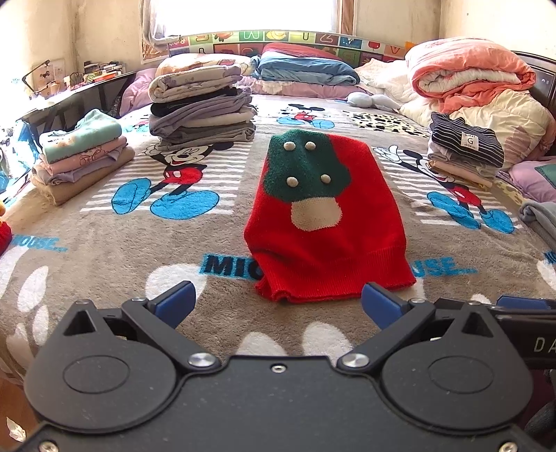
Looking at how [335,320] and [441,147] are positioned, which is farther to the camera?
[441,147]

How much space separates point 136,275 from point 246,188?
23.0 centimetres

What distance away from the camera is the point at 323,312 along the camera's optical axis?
253 mm

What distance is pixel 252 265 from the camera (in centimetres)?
29.7

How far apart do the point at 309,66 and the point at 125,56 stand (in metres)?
1.463

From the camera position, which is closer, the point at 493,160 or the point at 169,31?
the point at 493,160

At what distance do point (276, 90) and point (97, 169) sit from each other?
1029mm

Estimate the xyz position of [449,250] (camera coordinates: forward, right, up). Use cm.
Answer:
(31.8, 24.7, -3.9)

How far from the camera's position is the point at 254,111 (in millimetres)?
622

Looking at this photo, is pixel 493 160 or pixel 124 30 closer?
pixel 493 160

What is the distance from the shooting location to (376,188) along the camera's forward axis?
303 mm

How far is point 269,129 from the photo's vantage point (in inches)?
27.71

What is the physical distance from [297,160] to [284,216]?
2.93 inches

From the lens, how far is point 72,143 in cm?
38.8

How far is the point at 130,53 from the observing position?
56.40 inches

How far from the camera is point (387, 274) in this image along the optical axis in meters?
0.267

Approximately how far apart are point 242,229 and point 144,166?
33.6cm

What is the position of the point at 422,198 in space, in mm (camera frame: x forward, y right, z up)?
(431, 267, 48)

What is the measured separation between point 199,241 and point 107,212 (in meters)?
0.195

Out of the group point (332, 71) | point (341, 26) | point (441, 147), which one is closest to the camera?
point (441, 147)

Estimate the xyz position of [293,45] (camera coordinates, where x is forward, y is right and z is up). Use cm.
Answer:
(141.0, 8.9, 117.2)

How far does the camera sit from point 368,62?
1423 millimetres

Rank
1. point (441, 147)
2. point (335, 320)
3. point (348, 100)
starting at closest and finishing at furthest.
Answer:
1. point (335, 320)
2. point (441, 147)
3. point (348, 100)
